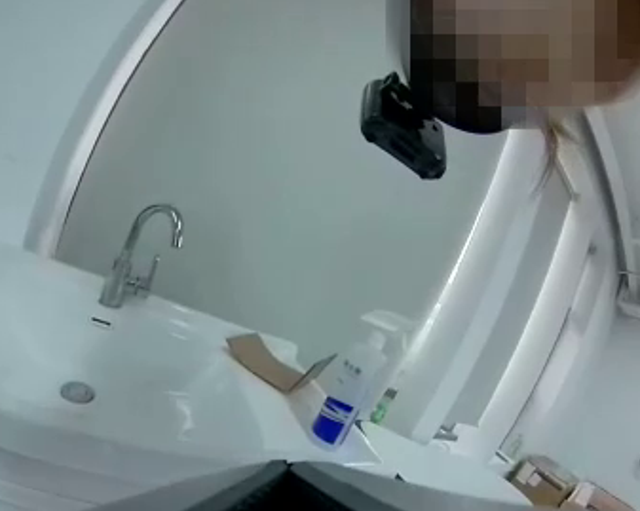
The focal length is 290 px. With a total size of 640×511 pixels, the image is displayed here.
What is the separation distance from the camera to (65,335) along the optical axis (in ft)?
1.266

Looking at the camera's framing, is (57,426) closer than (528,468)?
Yes

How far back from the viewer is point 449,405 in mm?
1295

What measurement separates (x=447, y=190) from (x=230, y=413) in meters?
1.319

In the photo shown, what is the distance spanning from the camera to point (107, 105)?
0.680m

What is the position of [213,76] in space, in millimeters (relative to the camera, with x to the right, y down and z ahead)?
(-309, -570, 827)

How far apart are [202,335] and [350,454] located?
1.439 ft

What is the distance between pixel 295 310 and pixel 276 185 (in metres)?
0.441

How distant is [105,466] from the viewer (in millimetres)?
182

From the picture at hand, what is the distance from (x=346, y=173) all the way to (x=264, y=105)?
36.5 cm

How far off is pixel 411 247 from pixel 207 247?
846mm

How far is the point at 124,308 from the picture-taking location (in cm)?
55.7

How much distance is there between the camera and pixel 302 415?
485 mm

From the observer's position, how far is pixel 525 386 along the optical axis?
5.716ft

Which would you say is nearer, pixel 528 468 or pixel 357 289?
pixel 357 289

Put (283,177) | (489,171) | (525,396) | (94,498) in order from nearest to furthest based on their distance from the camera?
(94,498) → (283,177) → (489,171) → (525,396)

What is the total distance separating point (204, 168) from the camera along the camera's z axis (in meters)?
0.839

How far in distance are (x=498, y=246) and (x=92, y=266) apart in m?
1.673

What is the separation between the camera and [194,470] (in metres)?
0.225

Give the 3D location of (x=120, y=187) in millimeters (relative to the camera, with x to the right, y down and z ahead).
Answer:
(-561, -224, 728)

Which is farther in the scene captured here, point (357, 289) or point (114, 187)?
point (357, 289)

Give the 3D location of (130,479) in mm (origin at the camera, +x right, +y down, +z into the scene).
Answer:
(-191, 218, 192)

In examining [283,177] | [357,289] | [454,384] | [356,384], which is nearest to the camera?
[356,384]
